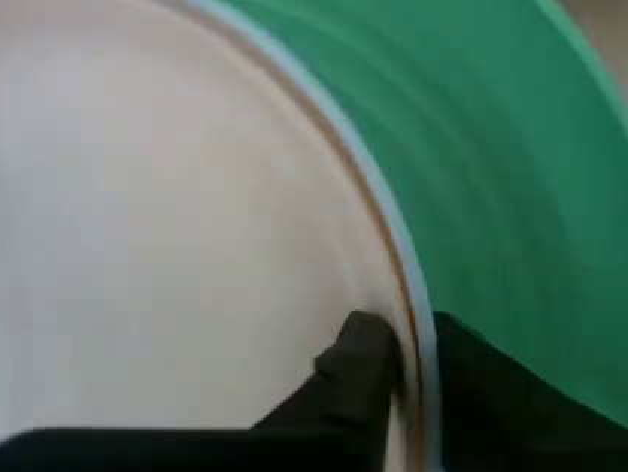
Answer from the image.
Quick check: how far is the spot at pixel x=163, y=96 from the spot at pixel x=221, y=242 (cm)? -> They're about 4.3 cm apart.
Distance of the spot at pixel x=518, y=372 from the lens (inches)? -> That's 2.8 in.
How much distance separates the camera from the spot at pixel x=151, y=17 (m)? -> About 0.135 m.
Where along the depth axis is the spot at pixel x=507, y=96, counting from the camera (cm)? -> Maybe 13.0 cm.
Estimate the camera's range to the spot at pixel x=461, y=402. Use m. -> The camera is 0.071 m from the spot at pixel x=461, y=402.
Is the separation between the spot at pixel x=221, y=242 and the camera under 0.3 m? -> yes
